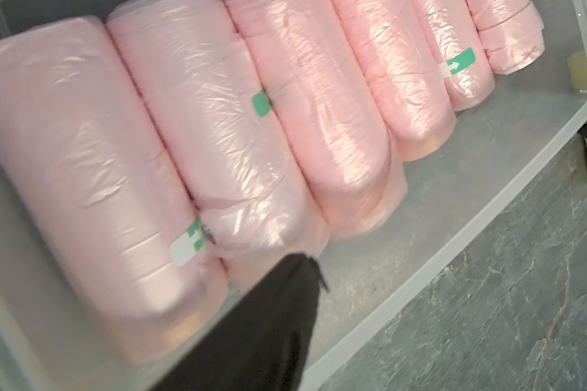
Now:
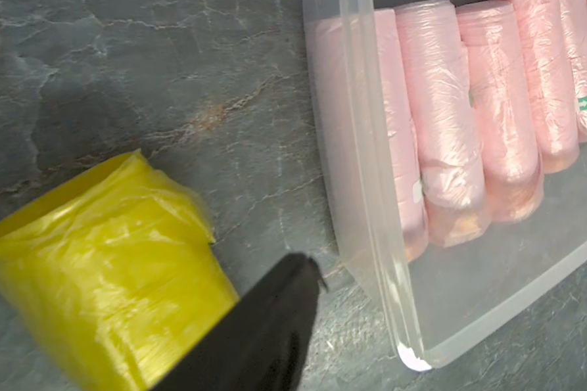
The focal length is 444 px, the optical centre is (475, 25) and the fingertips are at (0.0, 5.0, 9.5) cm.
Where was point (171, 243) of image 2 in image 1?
out of view
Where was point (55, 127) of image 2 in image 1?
out of view
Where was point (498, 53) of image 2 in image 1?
[291, 38]
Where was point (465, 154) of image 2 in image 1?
[258, 181]
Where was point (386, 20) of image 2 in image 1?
[68, 36]
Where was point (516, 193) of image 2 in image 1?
[358, 202]
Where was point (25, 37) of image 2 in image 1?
out of view
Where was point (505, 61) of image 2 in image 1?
[305, 46]
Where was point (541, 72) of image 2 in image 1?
[377, 44]
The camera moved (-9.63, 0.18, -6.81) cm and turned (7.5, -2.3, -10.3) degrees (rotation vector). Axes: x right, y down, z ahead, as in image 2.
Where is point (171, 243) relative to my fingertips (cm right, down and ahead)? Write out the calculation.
Match in image 1: out of view, so can't triangulate
Estimated depth ≈ 17.4 cm
Right of the camera ≈ -12.0 cm
Down from the camera ≈ 8.0 cm
From the fingertips = (right, down, depth) - fingertips = (-12.0, 8.0, 17.4) - (0.0, 5.0, 9.5) = (-12.0, 3.0, 7.9) cm
Is that point where the fingertips would close? no
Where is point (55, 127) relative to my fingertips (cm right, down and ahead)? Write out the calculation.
Match in image 1: out of view, so can't triangulate
Estimated depth ≈ 18.5 cm
Right of the camera ≈ -17.6 cm
Down from the camera ≈ 4.0 cm
From the fingertips = (right, down, depth) - fingertips = (-17.6, 4.0, 18.5) - (0.0, 5.0, 9.5) = (-17.6, -1.0, 9.0) cm
Is that point where the fingertips would close? no
